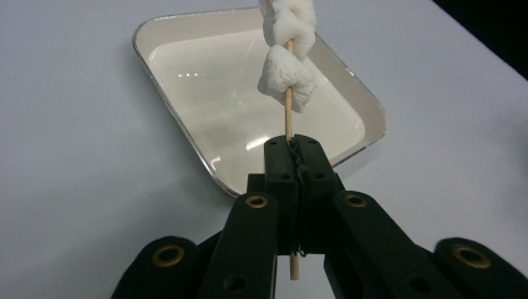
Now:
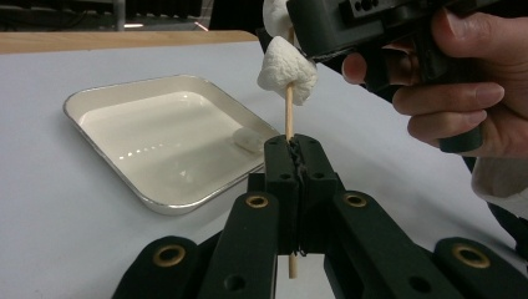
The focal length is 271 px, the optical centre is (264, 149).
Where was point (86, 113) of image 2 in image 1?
[156, 49]
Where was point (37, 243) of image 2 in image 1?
[98, 210]
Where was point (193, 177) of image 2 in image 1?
hidden
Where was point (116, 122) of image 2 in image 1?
[188, 64]
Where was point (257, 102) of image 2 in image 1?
[352, 56]
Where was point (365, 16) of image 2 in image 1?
out of view
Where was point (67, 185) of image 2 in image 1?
[132, 140]
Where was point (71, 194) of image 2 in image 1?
[135, 154]
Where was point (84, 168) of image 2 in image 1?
[150, 121]
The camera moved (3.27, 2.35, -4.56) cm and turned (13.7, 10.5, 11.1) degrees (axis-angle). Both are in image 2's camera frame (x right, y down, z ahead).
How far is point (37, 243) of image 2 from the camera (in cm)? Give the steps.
In image 1: (98, 210)
Lens distortion: small
With the camera's turn undone = (98, 210) rotated by (-13.7, -10.5, -11.1) degrees = (22, 346)
Shift in y = 346 − 243 = 103 px
Pixels from centre = 346 − 149 = 197 px
Depth = (focal length × move down − pixels from centre × move ahead) ÷ shift = (271 × 2.35 − 197 × (-4.56)) ÷ 103 = (636.85 − (-898.32)) ÷ 103 = 1535.17 ÷ 103 = 14.9 cm
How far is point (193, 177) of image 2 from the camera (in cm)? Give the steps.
In image 1: hidden, so can't triangulate
Estimated depth ≈ 21.9 cm
